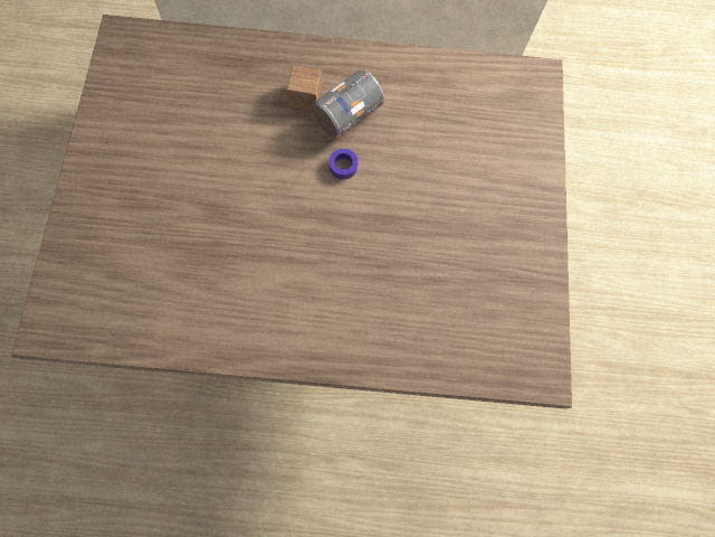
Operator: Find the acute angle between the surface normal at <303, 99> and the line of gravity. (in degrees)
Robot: 89
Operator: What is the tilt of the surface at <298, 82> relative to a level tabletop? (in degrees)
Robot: 0
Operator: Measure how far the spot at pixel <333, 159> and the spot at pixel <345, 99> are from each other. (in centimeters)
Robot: 10.3
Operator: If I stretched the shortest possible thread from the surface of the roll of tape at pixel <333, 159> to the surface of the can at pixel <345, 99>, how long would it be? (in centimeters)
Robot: 2.0
